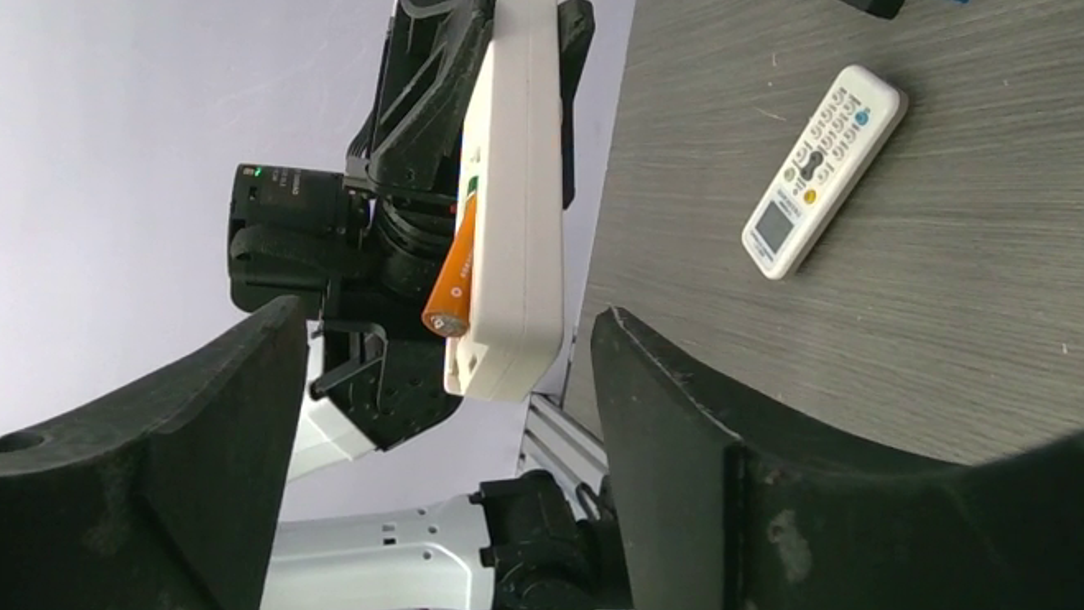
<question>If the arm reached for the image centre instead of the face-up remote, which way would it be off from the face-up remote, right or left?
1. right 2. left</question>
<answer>2</answer>
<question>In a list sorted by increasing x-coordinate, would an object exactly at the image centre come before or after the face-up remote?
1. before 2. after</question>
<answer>1</answer>
